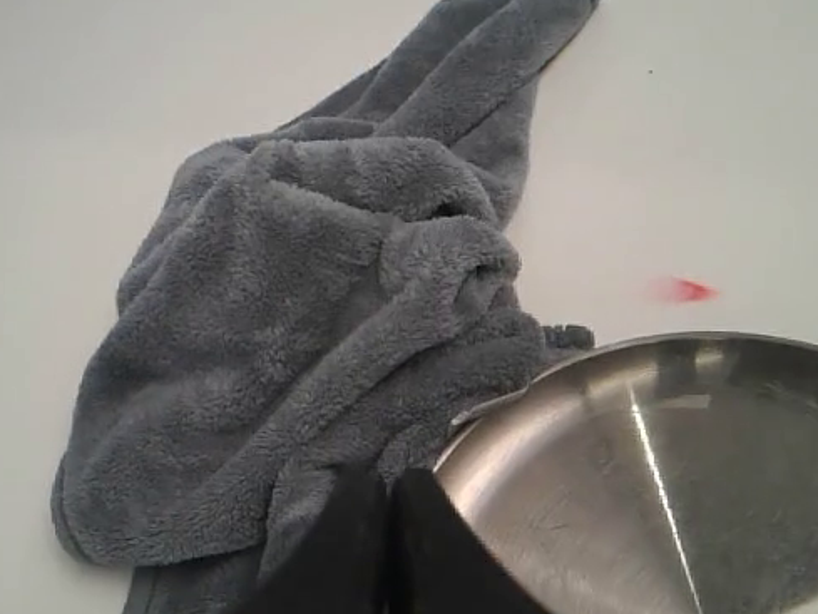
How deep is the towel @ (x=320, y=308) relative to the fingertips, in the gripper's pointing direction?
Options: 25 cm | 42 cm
25 cm

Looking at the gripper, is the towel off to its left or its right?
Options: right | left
left

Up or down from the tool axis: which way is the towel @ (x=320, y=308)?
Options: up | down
down

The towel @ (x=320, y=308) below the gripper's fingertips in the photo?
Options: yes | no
no

